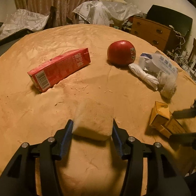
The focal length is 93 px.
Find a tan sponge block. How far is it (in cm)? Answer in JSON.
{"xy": [94, 119], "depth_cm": 9.3}
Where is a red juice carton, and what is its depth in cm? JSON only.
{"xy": [61, 68], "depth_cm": 15.2}
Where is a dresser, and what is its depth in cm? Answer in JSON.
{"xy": [151, 33], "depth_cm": 86.9}
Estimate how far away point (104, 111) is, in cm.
10.0
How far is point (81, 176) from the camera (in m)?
0.074
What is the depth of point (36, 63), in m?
0.218
